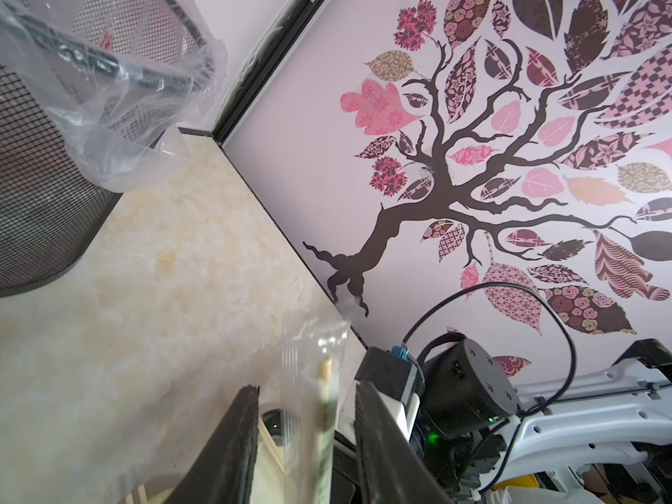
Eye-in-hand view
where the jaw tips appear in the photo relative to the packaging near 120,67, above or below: Below.
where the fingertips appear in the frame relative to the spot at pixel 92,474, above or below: Above.
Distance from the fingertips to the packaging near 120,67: 17.5 centimeters.
